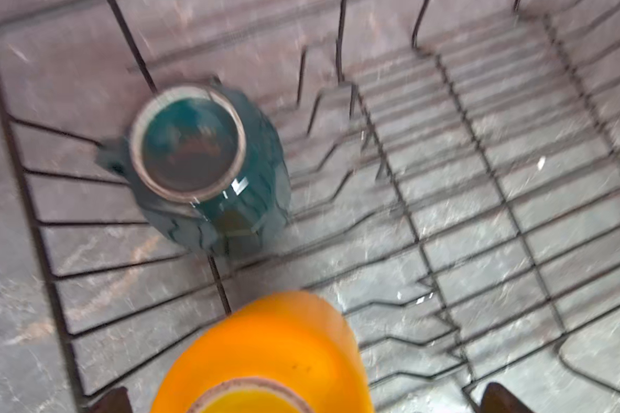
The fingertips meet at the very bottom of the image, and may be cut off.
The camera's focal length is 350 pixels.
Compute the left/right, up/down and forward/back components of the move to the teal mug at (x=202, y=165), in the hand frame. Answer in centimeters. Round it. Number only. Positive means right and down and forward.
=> -4, -4, 7
